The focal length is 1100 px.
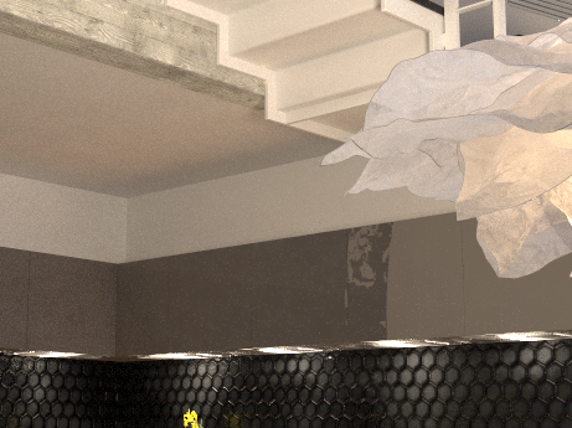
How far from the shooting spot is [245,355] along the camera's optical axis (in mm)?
5904

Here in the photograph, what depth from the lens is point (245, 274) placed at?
5.52 metres

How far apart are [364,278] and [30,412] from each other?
2181 mm

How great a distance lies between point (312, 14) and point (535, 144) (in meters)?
2.64

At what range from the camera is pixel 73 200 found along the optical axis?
6.46m

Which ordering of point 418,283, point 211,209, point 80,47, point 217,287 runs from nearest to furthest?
1. point 80,47
2. point 418,283
3. point 217,287
4. point 211,209

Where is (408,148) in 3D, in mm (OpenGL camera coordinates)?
(199, 108, -1835)

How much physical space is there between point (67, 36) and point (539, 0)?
1676mm

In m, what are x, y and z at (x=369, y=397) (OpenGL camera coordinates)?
(0.39, -0.88, -5.34)

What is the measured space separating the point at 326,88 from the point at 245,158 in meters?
1.34

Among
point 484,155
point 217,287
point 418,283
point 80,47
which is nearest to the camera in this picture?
point 484,155

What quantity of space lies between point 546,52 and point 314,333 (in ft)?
12.1

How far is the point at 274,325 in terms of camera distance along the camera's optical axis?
17.5ft

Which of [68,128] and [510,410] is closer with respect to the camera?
[510,410]

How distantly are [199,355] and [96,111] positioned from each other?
159 centimetres

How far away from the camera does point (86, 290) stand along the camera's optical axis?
5990 millimetres

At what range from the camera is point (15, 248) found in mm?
5666

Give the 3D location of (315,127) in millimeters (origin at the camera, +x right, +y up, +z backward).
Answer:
(128, 384, -4905)

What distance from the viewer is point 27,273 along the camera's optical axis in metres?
5.71

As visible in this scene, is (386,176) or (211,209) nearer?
(386,176)

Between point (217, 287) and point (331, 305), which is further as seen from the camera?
point (217, 287)

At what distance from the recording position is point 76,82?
4.51 meters

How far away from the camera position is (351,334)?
198 inches
